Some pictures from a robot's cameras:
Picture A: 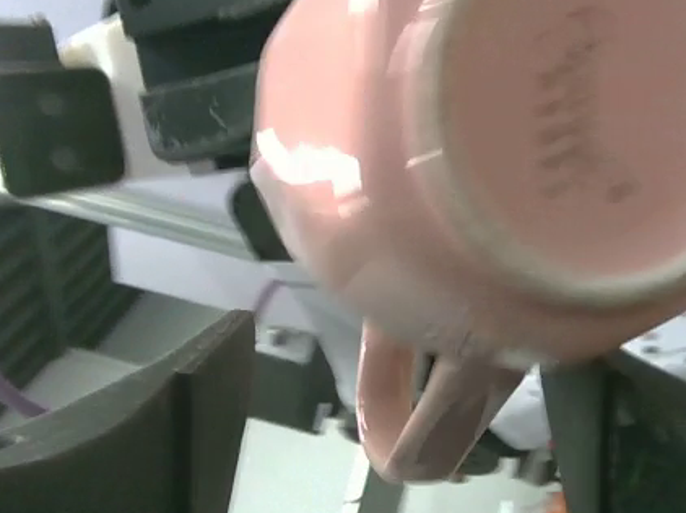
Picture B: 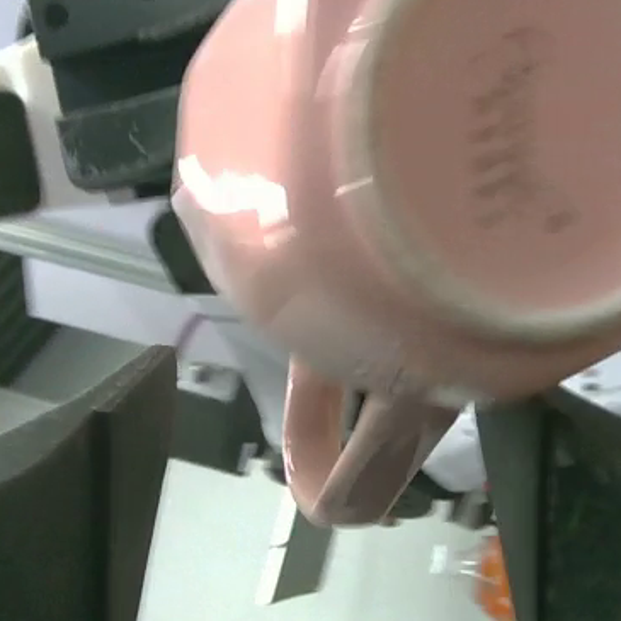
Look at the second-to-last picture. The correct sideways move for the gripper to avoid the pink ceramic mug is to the left.
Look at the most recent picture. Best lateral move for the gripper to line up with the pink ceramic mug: right.
